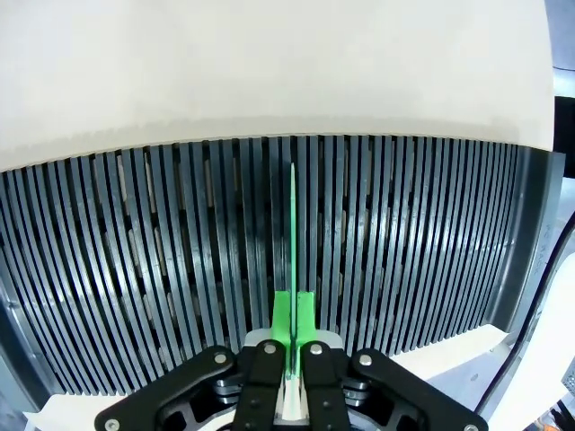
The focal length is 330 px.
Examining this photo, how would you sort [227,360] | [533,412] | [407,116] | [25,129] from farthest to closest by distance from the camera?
1. [533,412]
2. [407,116]
3. [25,129]
4. [227,360]

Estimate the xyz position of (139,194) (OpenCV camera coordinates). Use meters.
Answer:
(-0.080, -0.017, 0.162)

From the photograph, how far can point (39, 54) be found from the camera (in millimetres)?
136

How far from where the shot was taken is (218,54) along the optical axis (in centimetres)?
16.7

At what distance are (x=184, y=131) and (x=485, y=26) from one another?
0.251 metres

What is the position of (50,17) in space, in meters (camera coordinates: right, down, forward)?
(-0.147, -0.129, 0.129)

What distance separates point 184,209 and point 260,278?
0.205 ft

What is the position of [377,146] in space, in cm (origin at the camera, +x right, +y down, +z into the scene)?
(5.5, -4.7, 18.4)

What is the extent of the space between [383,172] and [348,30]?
95 millimetres

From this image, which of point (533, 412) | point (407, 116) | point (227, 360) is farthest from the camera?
point (533, 412)

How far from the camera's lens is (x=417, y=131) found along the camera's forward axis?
211mm

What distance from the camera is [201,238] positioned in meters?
0.179

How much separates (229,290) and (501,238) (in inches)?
9.00

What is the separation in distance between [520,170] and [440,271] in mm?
115

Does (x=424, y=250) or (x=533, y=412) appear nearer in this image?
(x=424, y=250)

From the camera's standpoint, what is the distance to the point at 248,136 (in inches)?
6.91

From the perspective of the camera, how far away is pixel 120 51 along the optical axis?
15.2 cm

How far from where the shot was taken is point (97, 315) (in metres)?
0.178

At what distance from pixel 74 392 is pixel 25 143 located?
19.3 centimetres

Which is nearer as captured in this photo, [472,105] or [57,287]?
[57,287]

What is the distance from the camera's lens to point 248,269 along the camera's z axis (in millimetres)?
192

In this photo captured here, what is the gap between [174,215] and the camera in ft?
0.558

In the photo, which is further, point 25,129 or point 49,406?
point 49,406
